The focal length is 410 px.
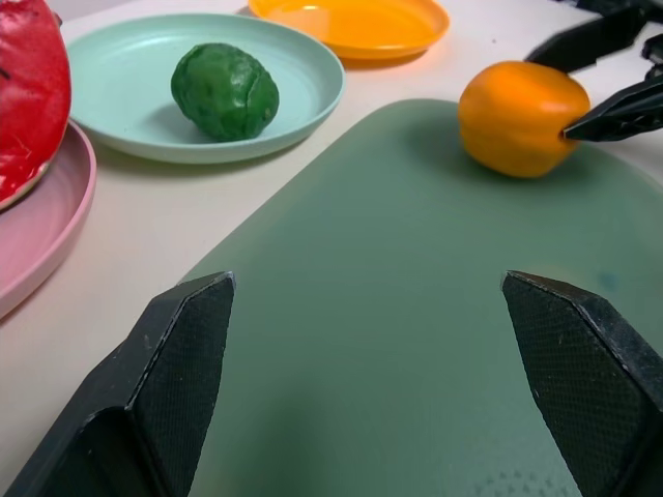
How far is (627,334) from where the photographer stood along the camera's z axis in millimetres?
67

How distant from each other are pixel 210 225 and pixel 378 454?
13.7cm

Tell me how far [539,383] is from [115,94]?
303 millimetres

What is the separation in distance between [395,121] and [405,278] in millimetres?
145

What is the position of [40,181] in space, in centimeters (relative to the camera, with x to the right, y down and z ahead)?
(-15.7, -3.7, 21.8)

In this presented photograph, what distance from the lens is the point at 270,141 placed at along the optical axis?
0.791 feet

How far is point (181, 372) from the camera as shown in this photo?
70mm

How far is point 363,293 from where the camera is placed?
0.190 m

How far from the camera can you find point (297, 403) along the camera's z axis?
14.8cm

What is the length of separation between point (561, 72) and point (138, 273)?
0.262 meters

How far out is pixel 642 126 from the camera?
0.689ft

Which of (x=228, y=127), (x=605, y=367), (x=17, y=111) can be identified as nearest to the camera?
(x=605, y=367)

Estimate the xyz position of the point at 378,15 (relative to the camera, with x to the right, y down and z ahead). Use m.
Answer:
(0.052, -0.259, 0.445)

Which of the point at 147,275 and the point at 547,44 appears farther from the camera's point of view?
the point at 547,44

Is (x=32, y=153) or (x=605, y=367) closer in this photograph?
(x=605, y=367)

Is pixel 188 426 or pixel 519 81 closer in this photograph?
pixel 188 426

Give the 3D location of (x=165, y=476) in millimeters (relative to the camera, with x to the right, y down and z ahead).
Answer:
(-26, 36, 63)

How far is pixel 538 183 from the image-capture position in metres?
0.257

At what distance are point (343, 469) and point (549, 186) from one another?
0.213 metres

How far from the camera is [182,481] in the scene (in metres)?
0.068

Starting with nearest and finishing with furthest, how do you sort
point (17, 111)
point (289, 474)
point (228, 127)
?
point (289, 474) < point (17, 111) < point (228, 127)

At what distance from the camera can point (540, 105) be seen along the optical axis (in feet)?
0.724

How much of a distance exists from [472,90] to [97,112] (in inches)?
9.23
